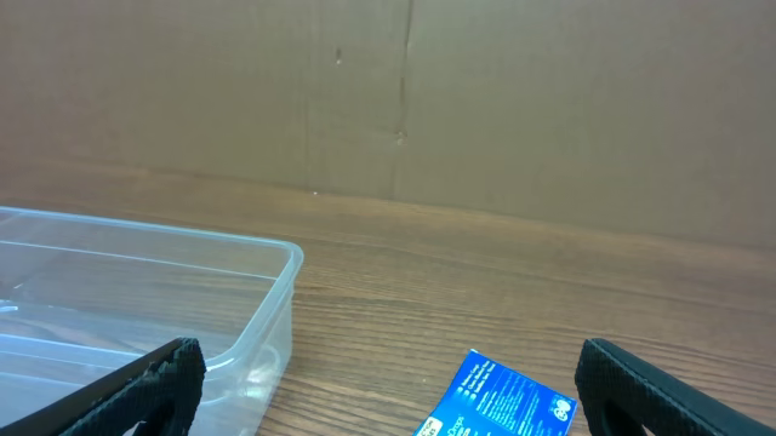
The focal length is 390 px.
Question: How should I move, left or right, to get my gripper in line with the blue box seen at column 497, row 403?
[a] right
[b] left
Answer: [a] right

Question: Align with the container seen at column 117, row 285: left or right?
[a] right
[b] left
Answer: [b] left

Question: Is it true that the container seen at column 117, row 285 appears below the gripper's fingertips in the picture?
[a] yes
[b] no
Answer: [b] no

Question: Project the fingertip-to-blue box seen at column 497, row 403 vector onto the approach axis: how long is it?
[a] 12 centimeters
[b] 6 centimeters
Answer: [a] 12 centimeters

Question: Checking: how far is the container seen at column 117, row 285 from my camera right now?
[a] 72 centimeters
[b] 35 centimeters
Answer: [b] 35 centimeters

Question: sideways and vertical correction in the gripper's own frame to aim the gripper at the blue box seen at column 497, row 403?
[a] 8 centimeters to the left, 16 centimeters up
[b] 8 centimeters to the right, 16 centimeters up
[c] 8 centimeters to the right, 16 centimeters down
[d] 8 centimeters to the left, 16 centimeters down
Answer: [c] 8 centimeters to the right, 16 centimeters down

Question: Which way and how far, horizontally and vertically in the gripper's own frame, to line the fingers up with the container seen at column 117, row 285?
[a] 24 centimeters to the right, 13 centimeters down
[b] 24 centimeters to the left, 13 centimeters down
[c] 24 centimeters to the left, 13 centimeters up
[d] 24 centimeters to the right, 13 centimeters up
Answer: [b] 24 centimeters to the left, 13 centimeters down

